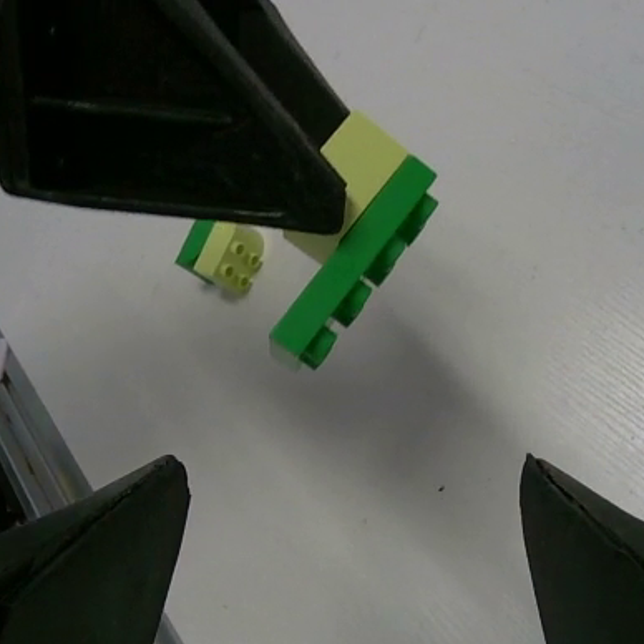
Question: If every pixel's y were replaced by height minus y, which side would the yellow-green lego at (223, 251) land on, left or right?
Answer: left

Question: In the camera's view, should the gripper head left or right to get from the yellow-green lego at (223, 251) to the dark green lego at (334, 299)?
Answer: right

